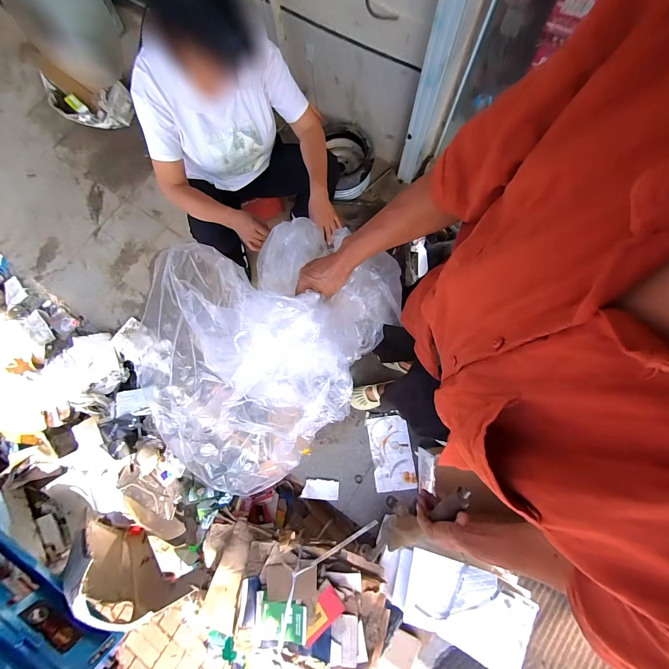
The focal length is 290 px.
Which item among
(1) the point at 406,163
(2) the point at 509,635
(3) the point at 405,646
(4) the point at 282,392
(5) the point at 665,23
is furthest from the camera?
(1) the point at 406,163

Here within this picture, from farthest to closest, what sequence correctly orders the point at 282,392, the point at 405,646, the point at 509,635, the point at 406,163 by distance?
the point at 406,163, the point at 405,646, the point at 509,635, the point at 282,392

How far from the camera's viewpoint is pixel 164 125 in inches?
33.32

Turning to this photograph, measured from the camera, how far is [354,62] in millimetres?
1211

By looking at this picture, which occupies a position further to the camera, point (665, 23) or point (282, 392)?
point (282, 392)

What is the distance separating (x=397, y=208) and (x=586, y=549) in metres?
0.39

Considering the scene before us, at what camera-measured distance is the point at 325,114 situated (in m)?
1.44

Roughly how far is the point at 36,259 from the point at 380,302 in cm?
184.1

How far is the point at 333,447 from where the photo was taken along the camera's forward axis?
4.042 feet

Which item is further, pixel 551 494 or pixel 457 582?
pixel 457 582

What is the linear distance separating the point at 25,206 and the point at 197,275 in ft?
5.88

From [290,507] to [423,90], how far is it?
1.69 metres

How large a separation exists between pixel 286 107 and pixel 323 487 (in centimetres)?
136.7

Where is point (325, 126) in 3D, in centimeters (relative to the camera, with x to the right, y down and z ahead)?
(-4.6, -103.0, 145.9)

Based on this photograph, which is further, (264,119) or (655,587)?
(264,119)

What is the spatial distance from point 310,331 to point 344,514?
102.1 cm

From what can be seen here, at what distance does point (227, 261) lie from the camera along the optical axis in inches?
22.13

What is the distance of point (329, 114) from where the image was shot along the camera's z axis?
1.43 metres

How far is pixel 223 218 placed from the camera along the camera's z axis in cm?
91.7

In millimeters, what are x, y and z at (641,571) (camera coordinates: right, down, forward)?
(151, 116, 144)

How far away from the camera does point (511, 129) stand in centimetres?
22.9

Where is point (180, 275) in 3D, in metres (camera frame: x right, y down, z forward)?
(-0.265, -0.102, 0.507)

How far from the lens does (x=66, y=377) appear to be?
1.23m
